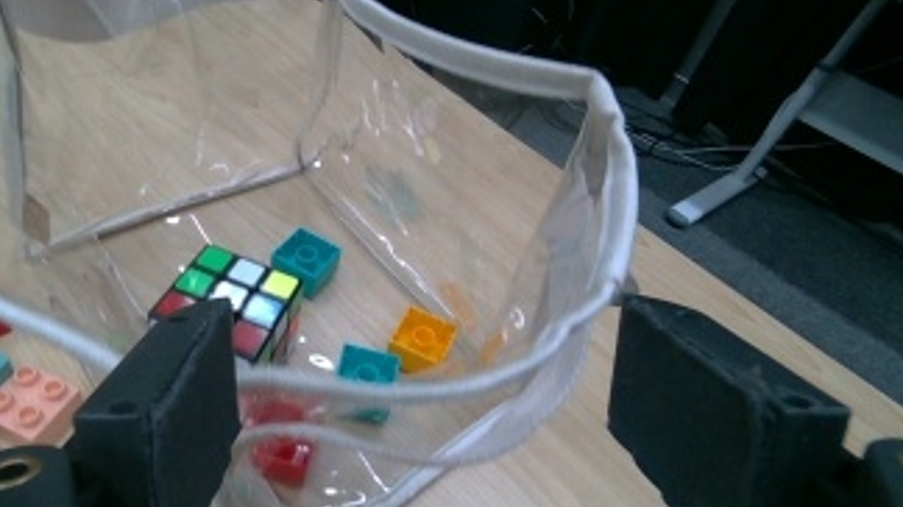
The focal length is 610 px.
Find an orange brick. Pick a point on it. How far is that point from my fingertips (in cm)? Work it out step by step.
Where the fingertips would meet: pixel (420, 328), depth ≈ 11.2 cm
Orange brick: pixel (422, 338), depth ≈ 35.3 cm
Ahead = object depth - fingertip depth = 35.3 - 11.2 = 24.1 cm
Right of the fingertips ≈ 2.0 cm
Down from the fingertips ≈ 2.0 cm
Distance = √(ahead² + right² + down²) = √(24.1² + 2.0² + 2.0²) = 24.3 cm
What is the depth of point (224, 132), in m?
0.469
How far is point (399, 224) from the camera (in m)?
0.439
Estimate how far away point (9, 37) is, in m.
0.247
